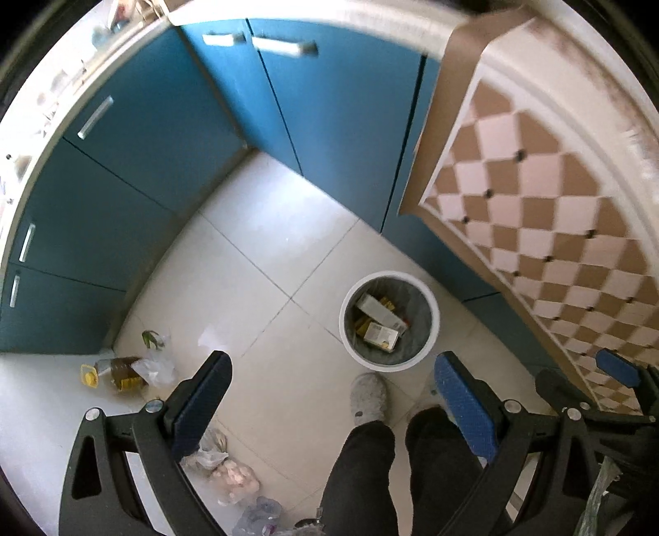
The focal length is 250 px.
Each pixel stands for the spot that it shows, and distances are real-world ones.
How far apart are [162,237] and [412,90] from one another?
1019mm

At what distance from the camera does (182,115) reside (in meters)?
0.568

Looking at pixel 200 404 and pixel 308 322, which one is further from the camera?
pixel 308 322

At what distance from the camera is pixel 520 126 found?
0.507 feet

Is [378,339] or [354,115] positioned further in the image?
[378,339]

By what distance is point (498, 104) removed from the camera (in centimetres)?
15.4

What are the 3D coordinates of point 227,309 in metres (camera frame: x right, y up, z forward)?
(-0.386, -0.113, 0.889)

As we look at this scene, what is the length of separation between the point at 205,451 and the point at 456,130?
1173 millimetres

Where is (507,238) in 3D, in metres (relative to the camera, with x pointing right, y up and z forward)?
(0.246, 0.057, 0.283)

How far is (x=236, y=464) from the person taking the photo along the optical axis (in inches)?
30.01

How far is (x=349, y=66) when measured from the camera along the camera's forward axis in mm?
252

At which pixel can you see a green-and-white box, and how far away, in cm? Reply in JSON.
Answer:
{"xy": [381, 336], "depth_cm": 68.6}

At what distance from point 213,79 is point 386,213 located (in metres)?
0.682

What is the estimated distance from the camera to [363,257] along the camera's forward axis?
865 millimetres

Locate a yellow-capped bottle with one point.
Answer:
[111,371]

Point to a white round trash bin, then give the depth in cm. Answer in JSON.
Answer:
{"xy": [428, 338], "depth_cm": 57.3}

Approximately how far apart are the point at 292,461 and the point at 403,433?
429 millimetres

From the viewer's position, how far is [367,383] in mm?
768

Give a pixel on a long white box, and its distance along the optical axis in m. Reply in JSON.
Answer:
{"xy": [379, 309], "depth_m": 0.663}

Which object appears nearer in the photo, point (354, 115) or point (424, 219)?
point (354, 115)

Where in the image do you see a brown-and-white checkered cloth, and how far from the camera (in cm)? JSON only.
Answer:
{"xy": [536, 198], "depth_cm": 19.9}

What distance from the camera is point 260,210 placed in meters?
0.941
